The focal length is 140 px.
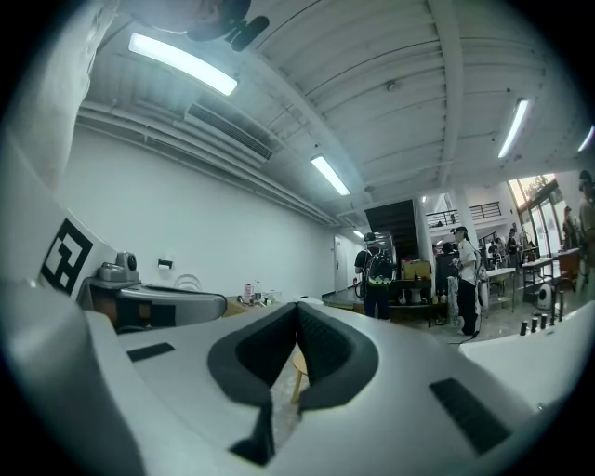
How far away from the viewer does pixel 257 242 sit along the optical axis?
241.4cm

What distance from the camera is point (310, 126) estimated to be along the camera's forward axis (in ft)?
5.102

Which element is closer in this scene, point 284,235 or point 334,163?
point 334,163

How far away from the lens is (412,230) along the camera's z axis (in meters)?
3.369

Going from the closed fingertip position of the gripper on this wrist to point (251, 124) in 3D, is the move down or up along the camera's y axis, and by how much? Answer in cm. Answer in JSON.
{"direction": "up", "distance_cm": 153.1}

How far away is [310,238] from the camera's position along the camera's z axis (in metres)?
3.687

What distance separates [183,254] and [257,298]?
3.603 feet

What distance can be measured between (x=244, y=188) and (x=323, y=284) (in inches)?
127.38

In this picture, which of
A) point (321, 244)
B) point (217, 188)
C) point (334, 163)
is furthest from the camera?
point (321, 244)

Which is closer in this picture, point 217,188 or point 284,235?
point 217,188

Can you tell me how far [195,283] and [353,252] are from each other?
624.5 centimetres

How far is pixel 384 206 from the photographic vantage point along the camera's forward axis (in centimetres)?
336.6

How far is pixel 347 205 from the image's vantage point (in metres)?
3.753

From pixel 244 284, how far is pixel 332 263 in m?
3.159

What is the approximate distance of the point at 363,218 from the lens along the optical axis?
13.212 ft

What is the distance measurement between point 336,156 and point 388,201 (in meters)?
1.809

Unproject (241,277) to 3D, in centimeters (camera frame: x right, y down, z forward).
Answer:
(-84.6, 63.7, 206.3)

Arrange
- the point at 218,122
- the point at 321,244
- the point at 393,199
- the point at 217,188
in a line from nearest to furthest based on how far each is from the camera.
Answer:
1. the point at 218,122
2. the point at 217,188
3. the point at 393,199
4. the point at 321,244

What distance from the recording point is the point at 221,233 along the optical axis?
1.948m

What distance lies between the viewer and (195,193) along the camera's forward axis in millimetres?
1714

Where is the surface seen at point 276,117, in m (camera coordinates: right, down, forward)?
(-0.236, -1.477, 1.429)

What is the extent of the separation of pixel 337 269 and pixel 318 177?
332.3 cm

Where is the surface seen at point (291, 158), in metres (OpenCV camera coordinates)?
(-0.069, -1.290, 2.144)

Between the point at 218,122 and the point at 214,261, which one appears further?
the point at 214,261

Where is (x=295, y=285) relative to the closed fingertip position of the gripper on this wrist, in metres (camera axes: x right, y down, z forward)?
(-0.004, 1.016, 2.843)

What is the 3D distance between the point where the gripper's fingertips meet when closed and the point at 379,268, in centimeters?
185.9

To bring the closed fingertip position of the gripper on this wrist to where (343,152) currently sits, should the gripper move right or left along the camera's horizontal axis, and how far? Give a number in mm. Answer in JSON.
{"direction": "right", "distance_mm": 686}
